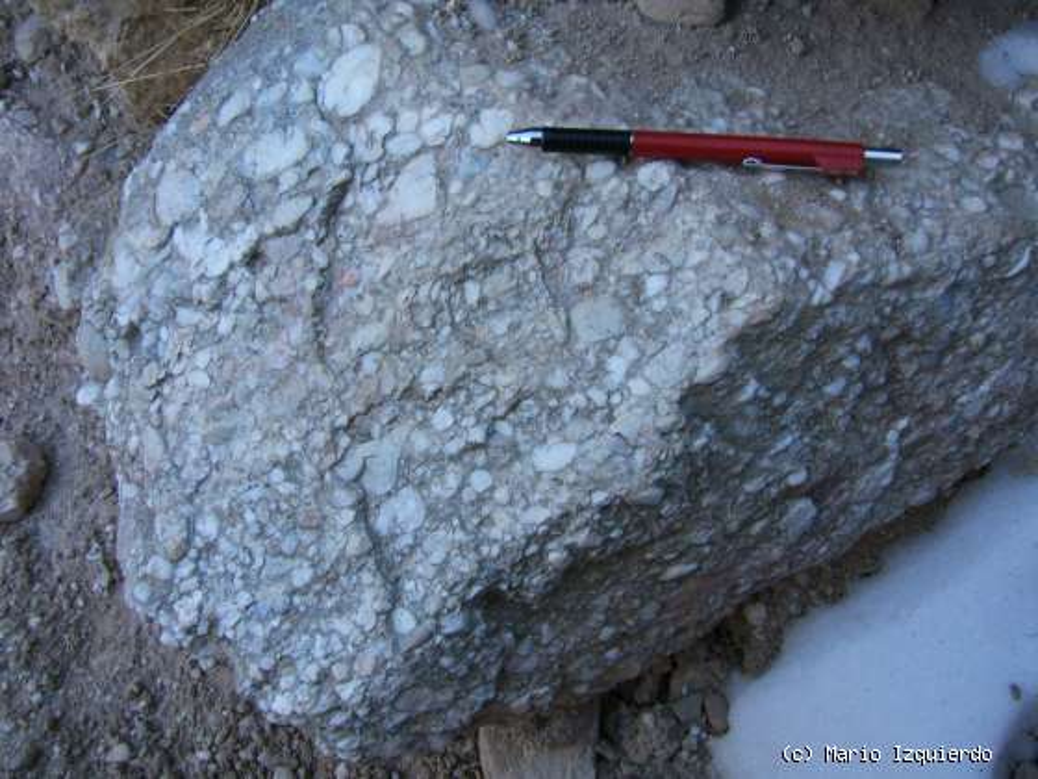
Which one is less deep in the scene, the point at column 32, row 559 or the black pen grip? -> When the point at column 32, row 559 and the black pen grip are compared by distance to the camera, the closer is the black pen grip.
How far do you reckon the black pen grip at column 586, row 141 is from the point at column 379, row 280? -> The distance of the black pen grip at column 586, row 141 from the point at column 379, row 280 is about 9.1cm.
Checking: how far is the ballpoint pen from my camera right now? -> The ballpoint pen is at a depth of 63.3cm.
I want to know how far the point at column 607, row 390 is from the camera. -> The point at column 607, row 390 sits 62.8cm from the camera.
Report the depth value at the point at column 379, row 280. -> The estimated depth of the point at column 379, row 280 from the camera is 65.0cm.
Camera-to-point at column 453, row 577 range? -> The scene depth at the point at column 453, row 577 is 63.6cm.
